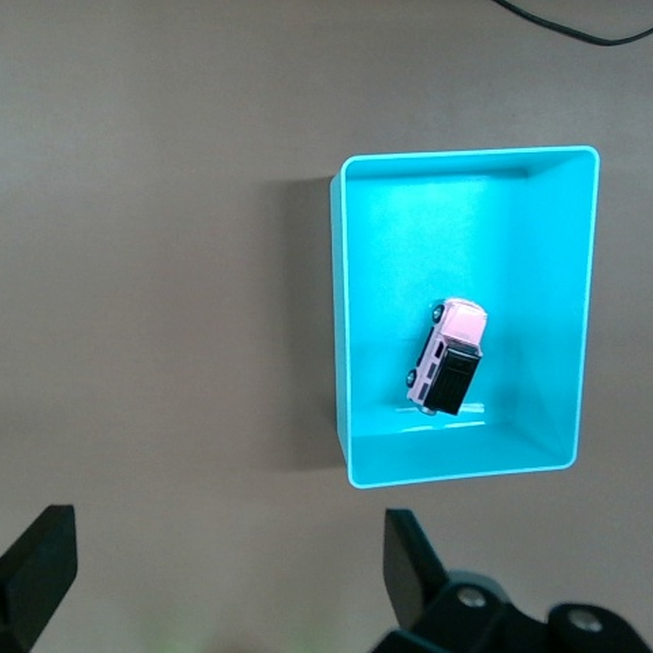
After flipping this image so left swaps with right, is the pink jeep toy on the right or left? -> left
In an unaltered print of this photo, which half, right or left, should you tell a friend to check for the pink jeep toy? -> right
